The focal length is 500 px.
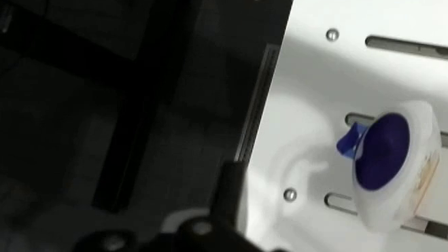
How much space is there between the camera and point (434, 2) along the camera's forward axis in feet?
1.64

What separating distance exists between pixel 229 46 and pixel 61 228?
590 mm

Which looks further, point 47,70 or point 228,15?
point 47,70

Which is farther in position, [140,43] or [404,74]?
[140,43]

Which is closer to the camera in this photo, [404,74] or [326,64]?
[404,74]

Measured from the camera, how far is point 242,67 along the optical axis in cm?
113.0

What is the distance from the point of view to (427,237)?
47.0 cm

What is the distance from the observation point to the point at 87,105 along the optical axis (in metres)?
1.28

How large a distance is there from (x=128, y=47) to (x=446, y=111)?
94.1cm

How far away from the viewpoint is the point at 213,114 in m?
1.14

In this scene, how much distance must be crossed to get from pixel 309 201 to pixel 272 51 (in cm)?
62.9

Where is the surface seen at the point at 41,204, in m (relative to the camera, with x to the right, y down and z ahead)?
(-0.438, 0.191, 1.284)

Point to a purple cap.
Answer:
[383,150]

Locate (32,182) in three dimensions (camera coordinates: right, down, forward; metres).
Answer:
(-0.467, 0.138, 1.307)

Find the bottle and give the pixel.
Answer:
[421, 135]

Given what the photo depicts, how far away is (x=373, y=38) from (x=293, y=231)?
0.23m

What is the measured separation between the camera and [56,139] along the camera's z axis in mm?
1300

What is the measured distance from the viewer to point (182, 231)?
0.382 feet

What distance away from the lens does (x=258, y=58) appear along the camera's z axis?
44.01 inches
